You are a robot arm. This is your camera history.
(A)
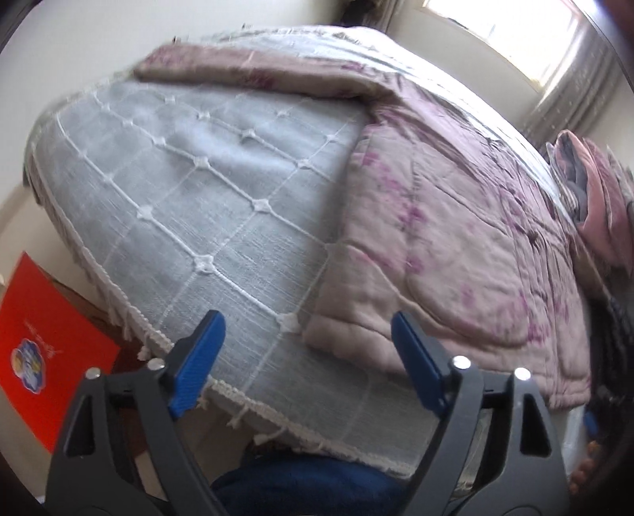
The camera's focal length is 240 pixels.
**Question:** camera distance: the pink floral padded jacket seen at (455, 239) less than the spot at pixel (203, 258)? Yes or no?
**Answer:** No

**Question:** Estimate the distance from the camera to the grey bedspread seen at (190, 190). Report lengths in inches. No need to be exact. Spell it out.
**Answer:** Seven inches

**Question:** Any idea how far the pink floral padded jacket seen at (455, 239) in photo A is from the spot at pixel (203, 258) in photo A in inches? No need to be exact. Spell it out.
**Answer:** Eight inches

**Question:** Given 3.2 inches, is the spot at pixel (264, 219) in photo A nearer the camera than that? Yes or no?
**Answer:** No

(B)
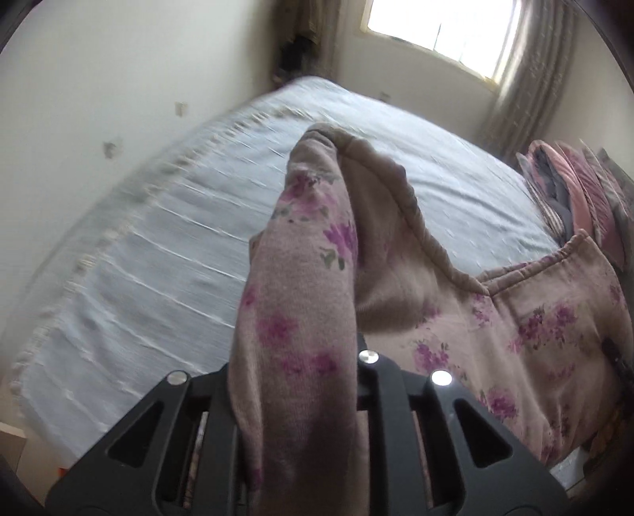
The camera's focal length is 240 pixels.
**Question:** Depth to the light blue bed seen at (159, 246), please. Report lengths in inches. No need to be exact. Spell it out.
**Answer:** Thirteen inches

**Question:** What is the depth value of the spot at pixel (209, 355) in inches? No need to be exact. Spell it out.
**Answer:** Ten inches

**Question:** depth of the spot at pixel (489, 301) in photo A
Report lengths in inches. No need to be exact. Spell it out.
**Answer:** Six inches

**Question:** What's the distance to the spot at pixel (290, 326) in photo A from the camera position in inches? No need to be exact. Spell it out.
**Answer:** Six inches

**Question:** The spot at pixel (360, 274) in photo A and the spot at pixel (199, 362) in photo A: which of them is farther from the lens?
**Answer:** The spot at pixel (360, 274) in photo A

